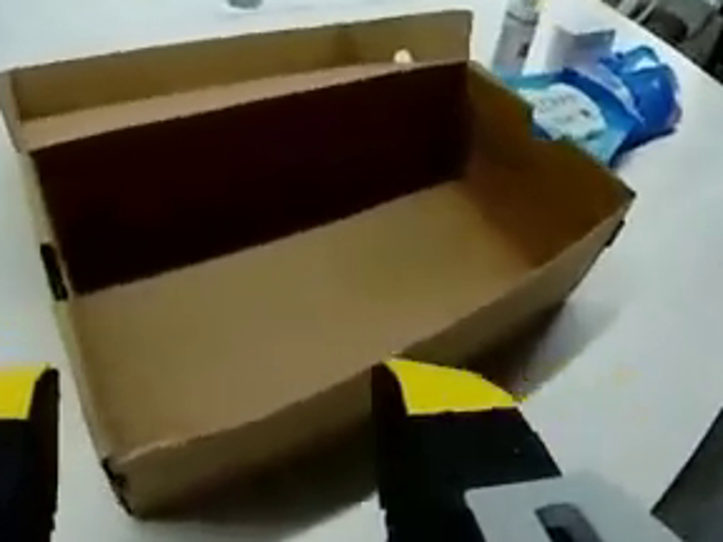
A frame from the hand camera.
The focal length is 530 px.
> How far does the point at (586, 352) lie from the point of view of this shot in centimetres?
32.1
> So how far away from us is the point at (473, 159) in this picture in centimetres?
36.9
> please estimate depth for the point at (470, 96)
I need it in centimetres.
34.8
> Out of the point at (613, 417) and the point at (608, 279), which one is the farther away?
point at (608, 279)
